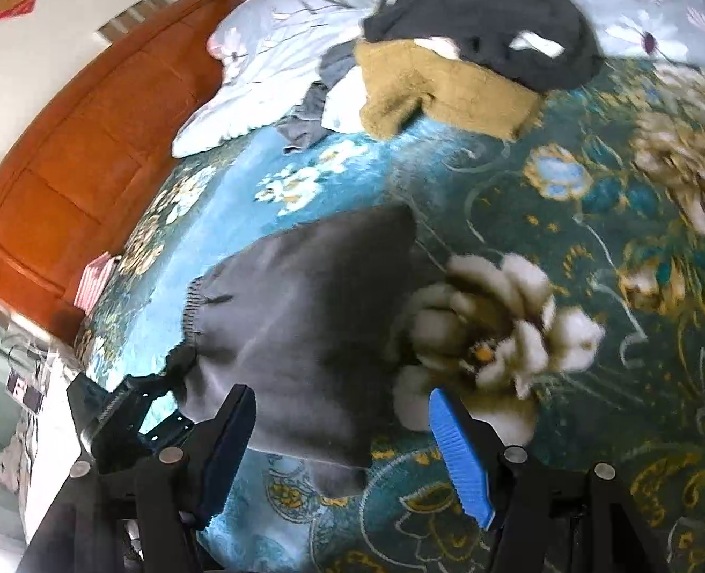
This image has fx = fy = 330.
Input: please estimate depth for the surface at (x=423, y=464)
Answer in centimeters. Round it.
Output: That's 20 cm.
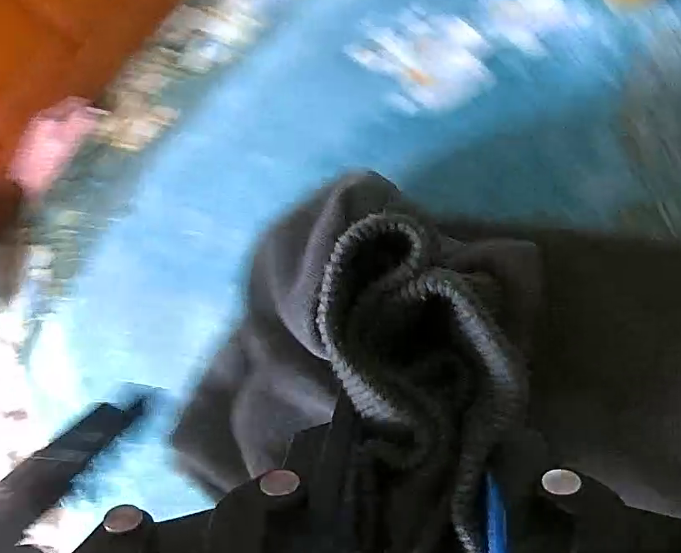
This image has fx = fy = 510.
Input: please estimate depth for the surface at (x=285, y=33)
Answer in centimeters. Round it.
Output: That's 59 cm.
